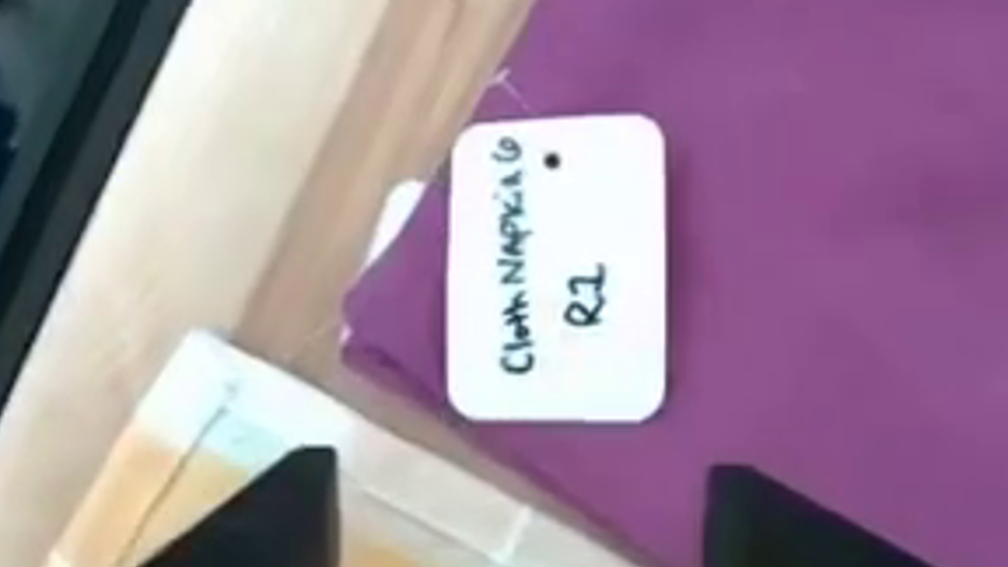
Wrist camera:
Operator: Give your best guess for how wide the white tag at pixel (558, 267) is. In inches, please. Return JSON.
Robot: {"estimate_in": 1.4}
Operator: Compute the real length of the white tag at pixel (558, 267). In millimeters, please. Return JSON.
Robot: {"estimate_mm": 50}
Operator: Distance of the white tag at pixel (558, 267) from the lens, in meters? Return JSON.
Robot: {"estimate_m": 0.186}
